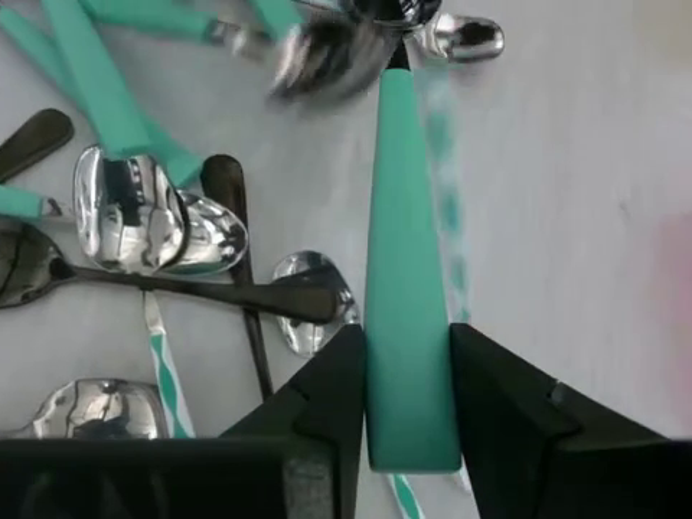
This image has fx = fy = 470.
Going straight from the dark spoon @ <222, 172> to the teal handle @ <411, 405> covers 0.17 m.
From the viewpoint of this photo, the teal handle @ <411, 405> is 0.09 m away.
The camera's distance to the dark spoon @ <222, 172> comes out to 0.22 m.
